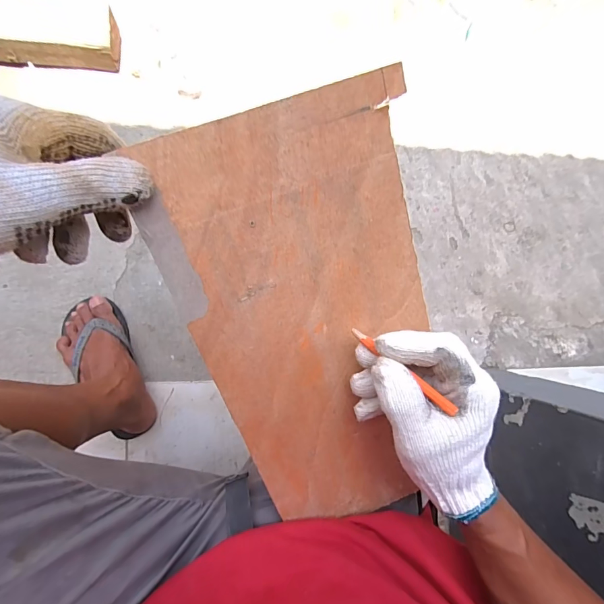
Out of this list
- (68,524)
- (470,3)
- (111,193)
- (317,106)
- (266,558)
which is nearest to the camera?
(111,193)

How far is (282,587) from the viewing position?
0.304m

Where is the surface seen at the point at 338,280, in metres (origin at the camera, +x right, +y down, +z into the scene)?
(0.029, -0.017, 0.296)

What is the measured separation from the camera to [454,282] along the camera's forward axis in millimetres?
846

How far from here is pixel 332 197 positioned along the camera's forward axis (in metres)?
0.274

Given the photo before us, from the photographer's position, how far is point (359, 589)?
299mm

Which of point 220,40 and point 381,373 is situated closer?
point 381,373

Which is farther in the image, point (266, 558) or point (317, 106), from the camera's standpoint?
point (266, 558)

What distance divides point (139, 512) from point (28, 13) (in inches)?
42.63

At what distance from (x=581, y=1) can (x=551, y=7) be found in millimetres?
108

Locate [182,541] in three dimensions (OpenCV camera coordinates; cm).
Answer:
(-11.5, 23.1, 36.1)

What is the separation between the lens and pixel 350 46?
1.019 metres

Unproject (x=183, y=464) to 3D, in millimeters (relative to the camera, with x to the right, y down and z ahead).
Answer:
(-211, 289, 671)

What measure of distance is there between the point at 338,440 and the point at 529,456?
347 millimetres

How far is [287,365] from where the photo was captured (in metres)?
0.308

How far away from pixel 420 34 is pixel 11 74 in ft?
3.357

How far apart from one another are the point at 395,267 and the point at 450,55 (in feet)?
3.470

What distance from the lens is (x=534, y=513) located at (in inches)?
19.88

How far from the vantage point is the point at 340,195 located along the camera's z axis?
0.902 feet

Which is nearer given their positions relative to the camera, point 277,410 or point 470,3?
point 277,410

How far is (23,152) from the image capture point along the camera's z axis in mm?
200

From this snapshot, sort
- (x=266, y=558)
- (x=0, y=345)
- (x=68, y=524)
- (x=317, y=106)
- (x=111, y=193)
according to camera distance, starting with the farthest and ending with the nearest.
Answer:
(x=0, y=345) > (x=266, y=558) > (x=68, y=524) > (x=317, y=106) > (x=111, y=193)

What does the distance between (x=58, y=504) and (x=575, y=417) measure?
0.537m
